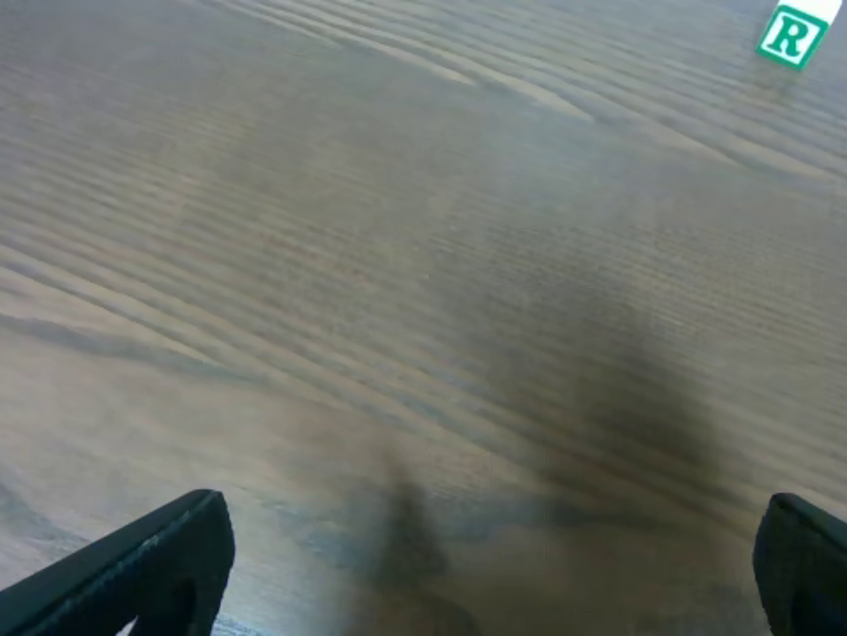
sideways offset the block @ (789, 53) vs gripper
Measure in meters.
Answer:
0.172m to the right.
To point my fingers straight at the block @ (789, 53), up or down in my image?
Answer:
Up.
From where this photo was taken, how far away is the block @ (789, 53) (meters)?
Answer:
About 0.326m.
